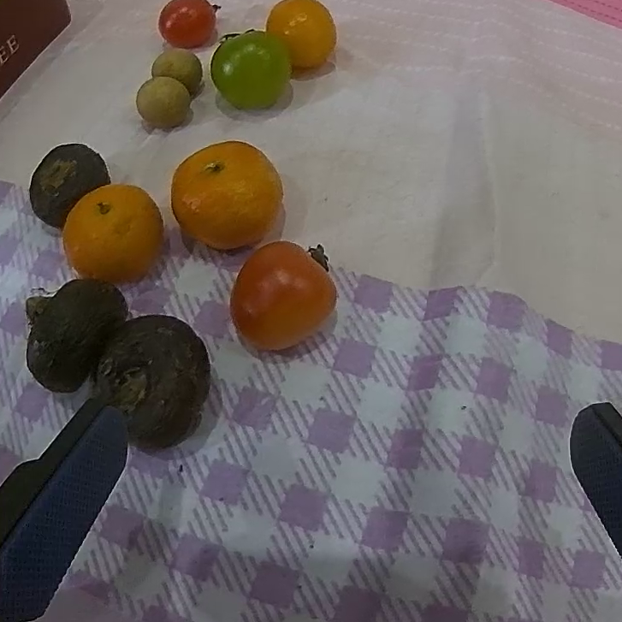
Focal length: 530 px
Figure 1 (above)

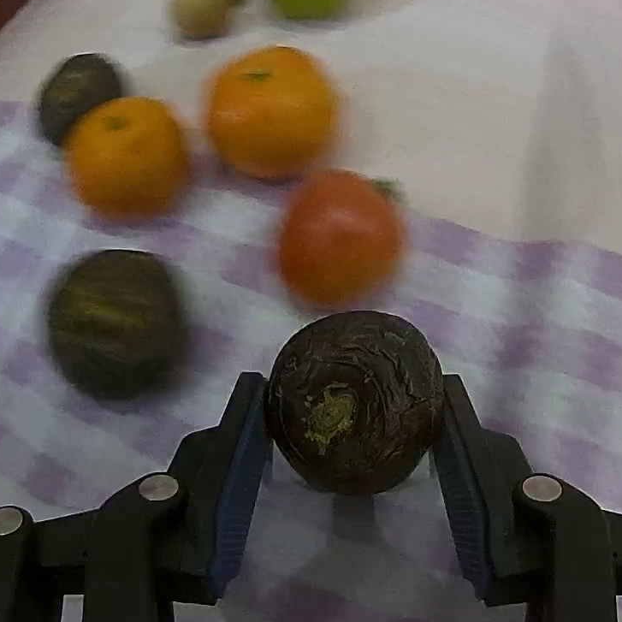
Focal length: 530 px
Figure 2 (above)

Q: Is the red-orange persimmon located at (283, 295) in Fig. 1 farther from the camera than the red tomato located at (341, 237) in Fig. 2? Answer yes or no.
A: Yes
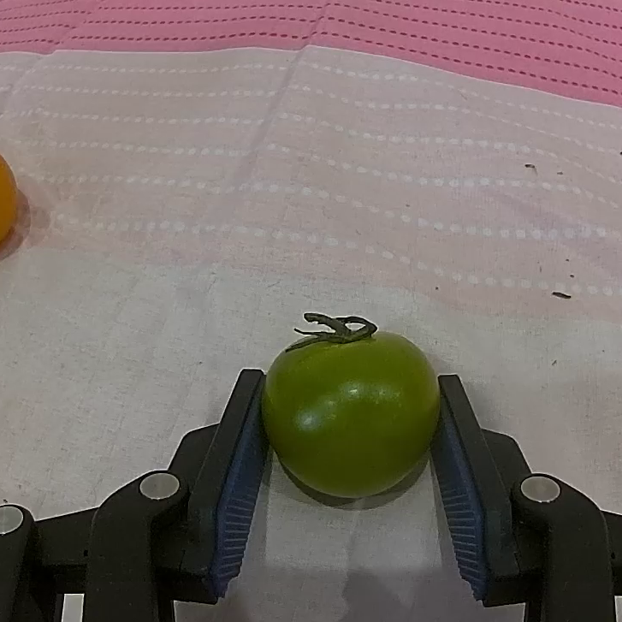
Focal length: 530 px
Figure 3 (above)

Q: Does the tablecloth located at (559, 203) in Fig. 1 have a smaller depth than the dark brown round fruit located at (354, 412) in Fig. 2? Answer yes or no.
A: No
